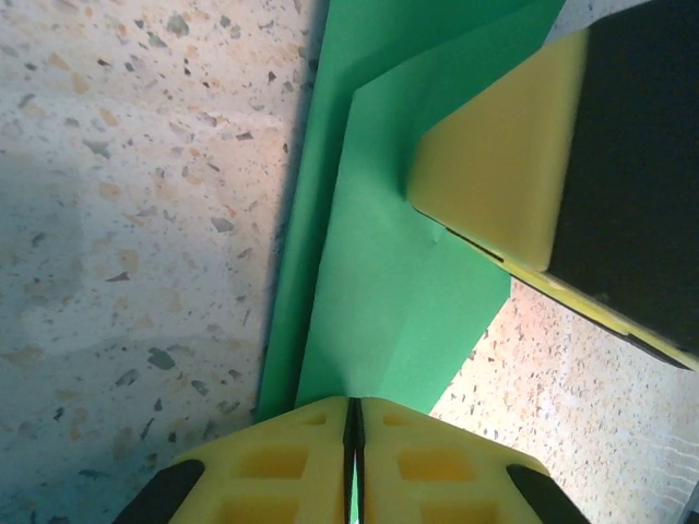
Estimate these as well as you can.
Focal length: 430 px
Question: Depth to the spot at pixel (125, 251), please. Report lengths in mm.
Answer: About 70 mm from the camera.

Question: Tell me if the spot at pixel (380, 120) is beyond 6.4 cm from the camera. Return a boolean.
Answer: true

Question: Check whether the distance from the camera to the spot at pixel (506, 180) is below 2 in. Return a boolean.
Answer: false

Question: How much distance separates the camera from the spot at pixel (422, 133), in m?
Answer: I'd estimate 0.105 m.

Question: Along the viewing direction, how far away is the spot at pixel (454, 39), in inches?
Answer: Its depth is about 4.4 in.

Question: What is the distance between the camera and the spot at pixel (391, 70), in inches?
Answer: Estimated at 3.9 in.

